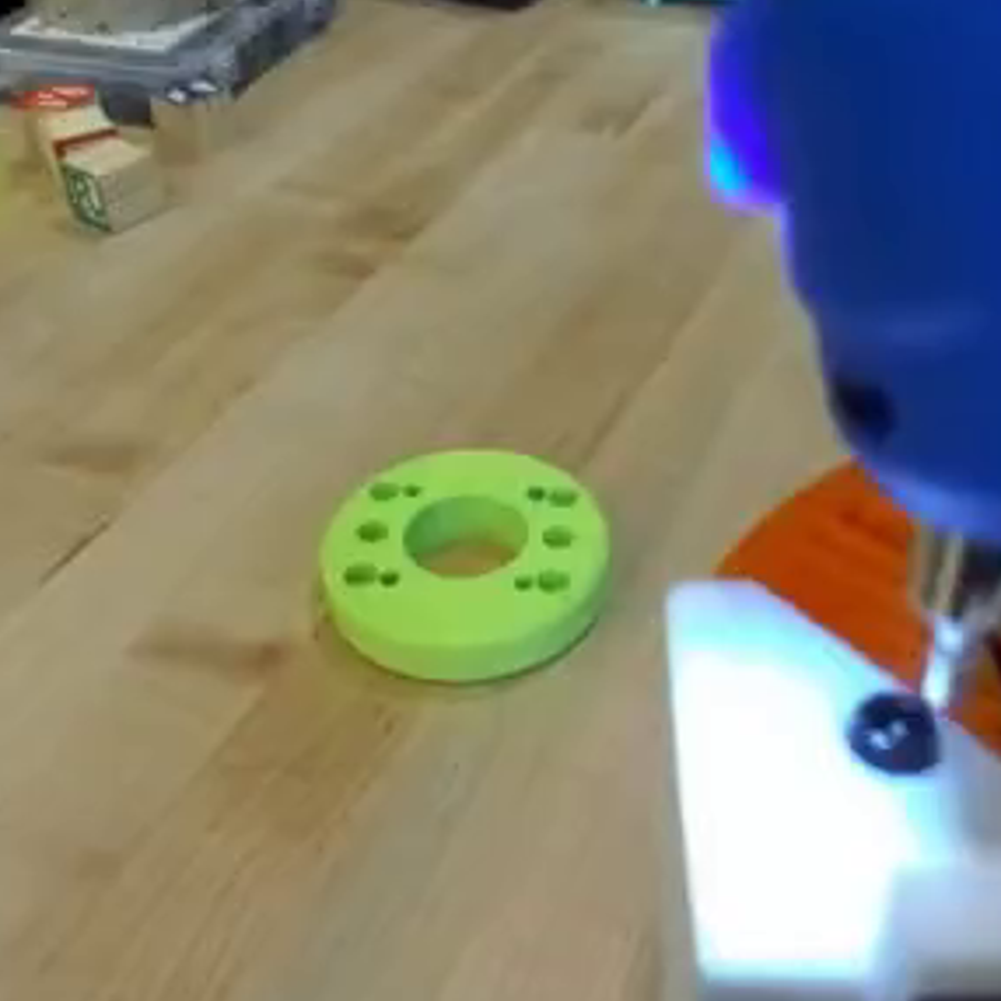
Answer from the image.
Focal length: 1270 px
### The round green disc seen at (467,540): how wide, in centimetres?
Best guess: 8.6cm.

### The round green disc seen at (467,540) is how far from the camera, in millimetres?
Roughly 411mm from the viewpoint.

